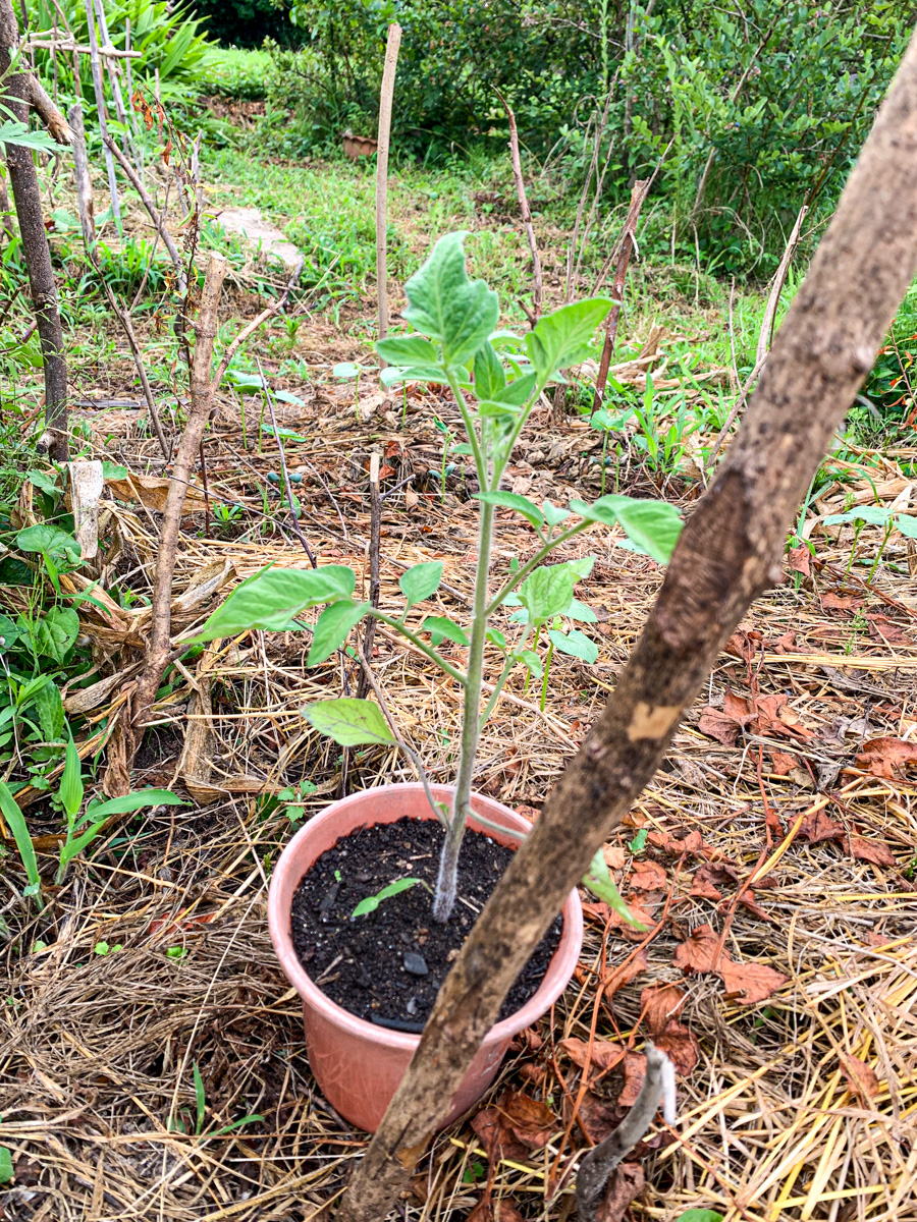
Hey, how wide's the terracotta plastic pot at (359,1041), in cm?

17.4 cm

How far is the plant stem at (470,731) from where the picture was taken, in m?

0.584 m

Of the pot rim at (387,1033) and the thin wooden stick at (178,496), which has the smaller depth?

the pot rim

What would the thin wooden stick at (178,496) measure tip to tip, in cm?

38.4 cm

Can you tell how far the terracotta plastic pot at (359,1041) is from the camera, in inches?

22.5 in

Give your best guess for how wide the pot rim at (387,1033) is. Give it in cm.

17.5 cm

